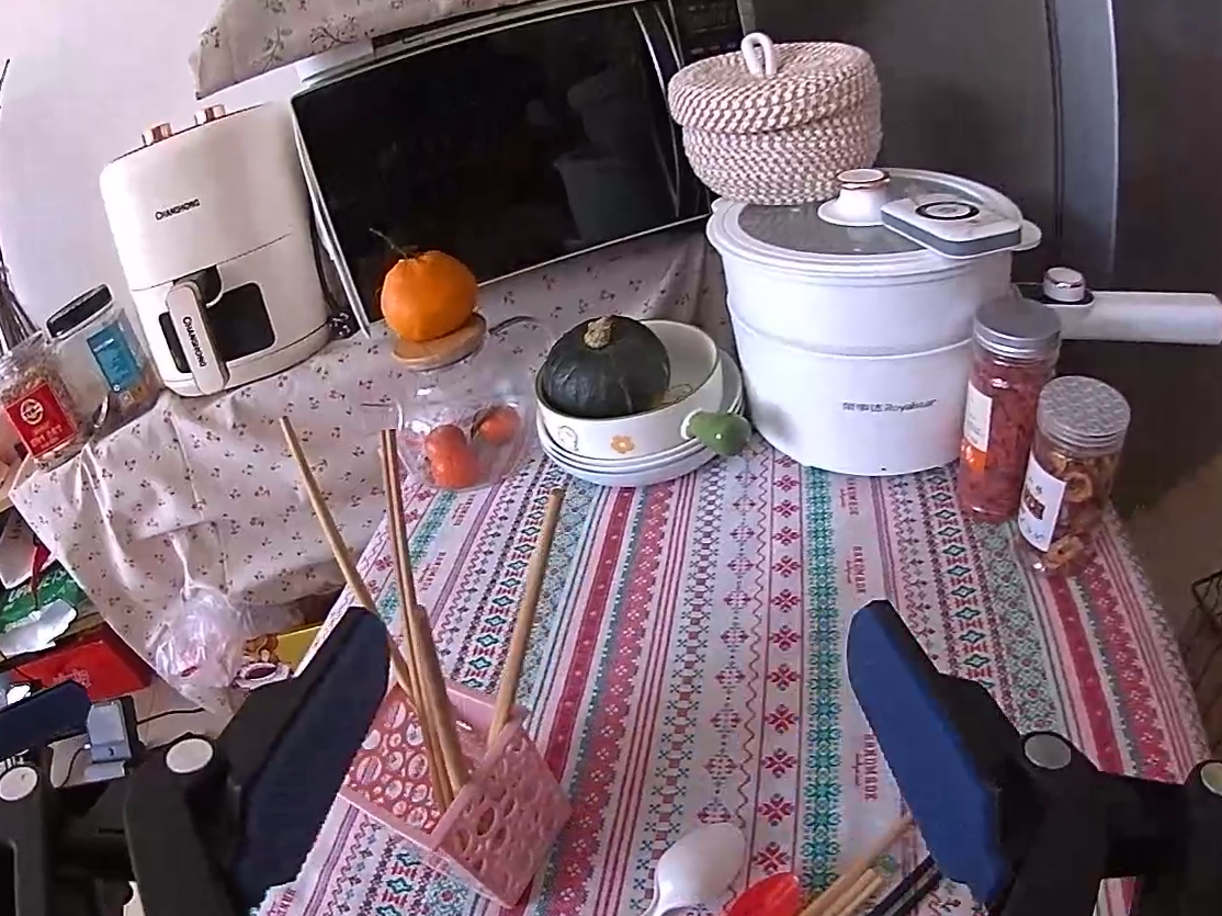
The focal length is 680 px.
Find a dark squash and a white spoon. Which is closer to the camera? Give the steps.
Dark squash: at (610, 364), depth ≈ 50.7 cm
White spoon: at (701, 864), depth ≈ 27.1 cm
Comparison: 27.1 < 50.7
Answer: white spoon
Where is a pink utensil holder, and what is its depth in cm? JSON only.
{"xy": [500, 825], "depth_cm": 26.5}
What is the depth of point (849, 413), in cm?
44.1
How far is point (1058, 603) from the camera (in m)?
0.35
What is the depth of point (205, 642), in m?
0.63
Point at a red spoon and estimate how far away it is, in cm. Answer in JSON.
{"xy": [756, 914], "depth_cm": 25.0}
